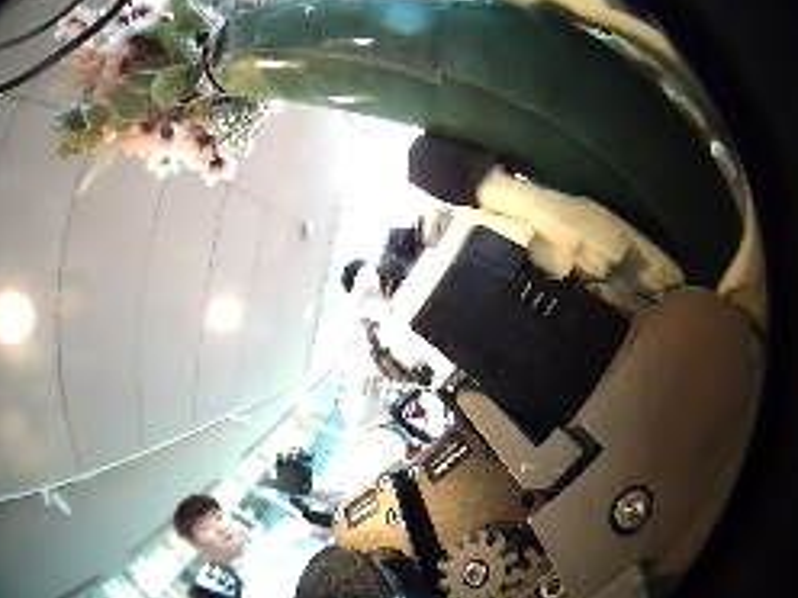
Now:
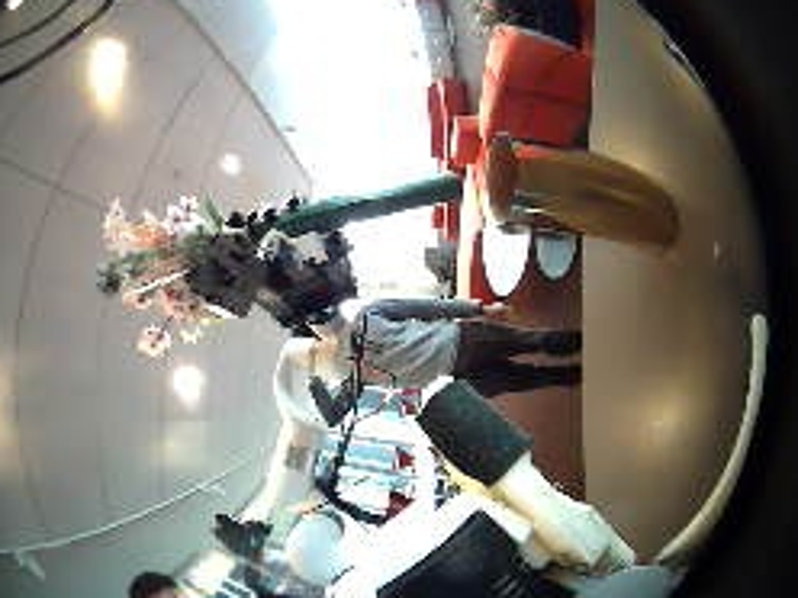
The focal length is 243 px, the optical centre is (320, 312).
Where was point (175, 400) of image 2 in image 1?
[215, 324]
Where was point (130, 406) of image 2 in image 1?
[173, 329]
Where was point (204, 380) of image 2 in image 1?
[242, 307]
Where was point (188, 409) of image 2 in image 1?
[226, 334]
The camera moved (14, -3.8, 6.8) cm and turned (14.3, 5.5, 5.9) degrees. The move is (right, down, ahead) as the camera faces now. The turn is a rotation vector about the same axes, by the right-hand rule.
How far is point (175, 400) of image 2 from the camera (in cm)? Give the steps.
Match in image 1: (215, 324)
Lens distortion: too large to triangulate
Depth ≈ 180.4 cm
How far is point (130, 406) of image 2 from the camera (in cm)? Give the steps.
Match in image 1: (173, 329)
Lens distortion: too large to triangulate
Depth ≈ 139.7 cm
